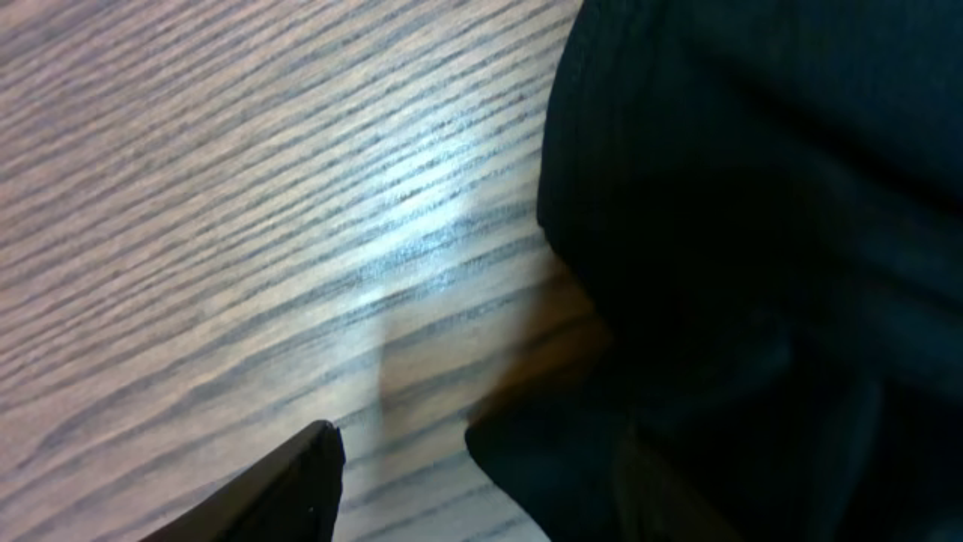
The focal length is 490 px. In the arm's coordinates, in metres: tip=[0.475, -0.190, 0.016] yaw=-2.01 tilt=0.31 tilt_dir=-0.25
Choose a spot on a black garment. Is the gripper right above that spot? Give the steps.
Black garment: at (750, 194)
Going straight down, the gripper lands at: (482, 404)
Error right in the image ≈ 0.056 m
Error up in the image ≈ 0.050 m
Image right, in the arm's axes = (cos(yaw), sin(yaw)) = (cos(-2.01), sin(-2.01)) = (-0.425, -0.905)
Image up, in the arm's axes = (-sin(yaw), cos(yaw)) = (0.905, -0.425)
Move = error right · image right + error up · image up = 0.056 · (-0.425, -0.905) + 0.050 · (0.905, -0.425) = (0.021, -0.072) m
Goal = tip + move = (0.475, -0.190) + (0.021, -0.072) = (0.496, -0.262) m
Distance to move = √(0.021² + (-0.072)²) = 0.075 m
Lined up (within 0.02 m)? 0.075 ≥ 0.02, so no
